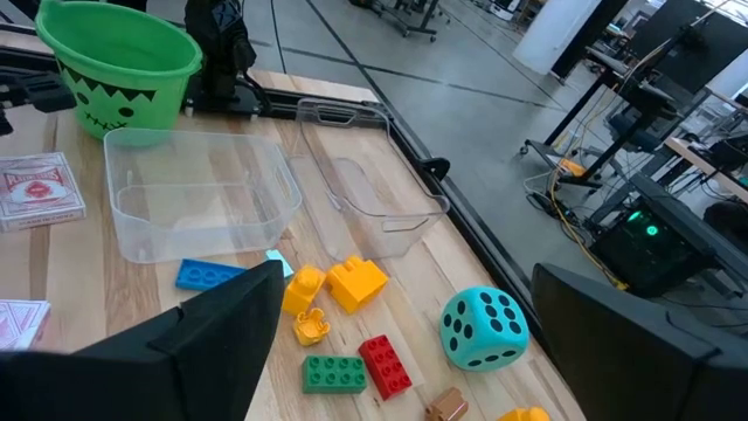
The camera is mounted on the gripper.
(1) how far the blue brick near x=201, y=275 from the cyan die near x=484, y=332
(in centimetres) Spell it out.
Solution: thirty-three centimetres
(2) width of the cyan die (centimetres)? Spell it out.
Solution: eleven centimetres
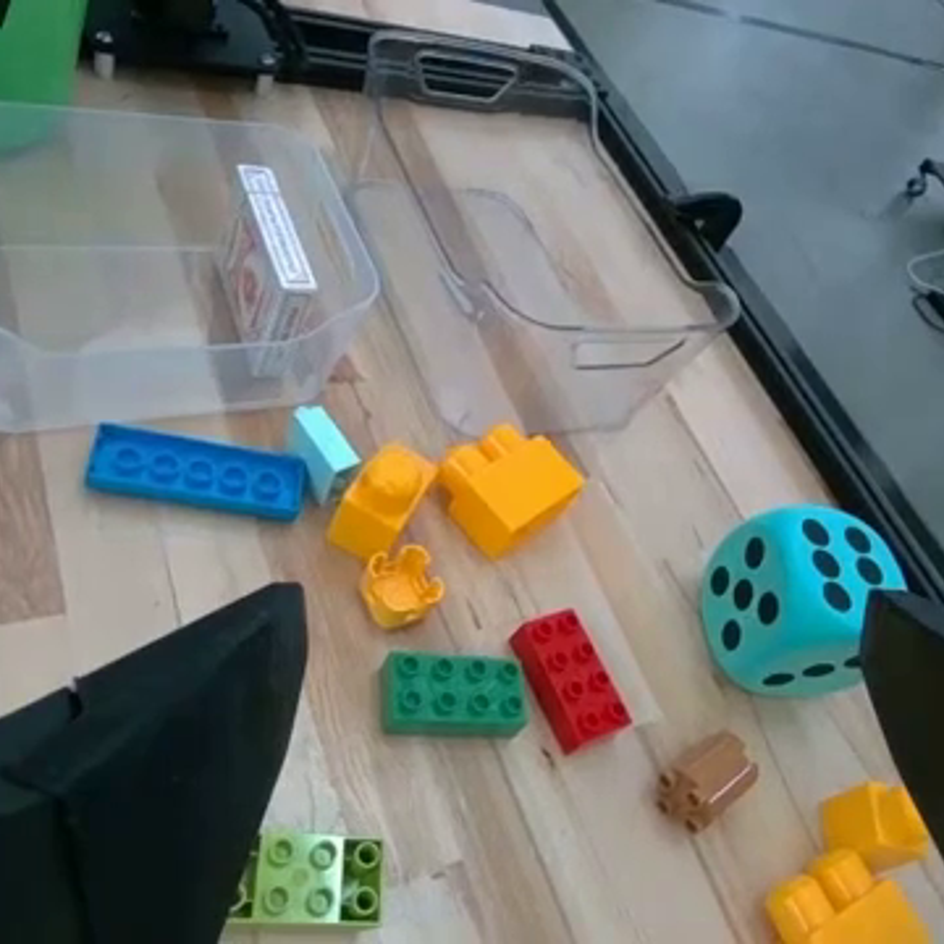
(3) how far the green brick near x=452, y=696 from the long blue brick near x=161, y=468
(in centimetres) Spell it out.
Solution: seventeen centimetres
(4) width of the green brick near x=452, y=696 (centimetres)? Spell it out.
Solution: three centimetres
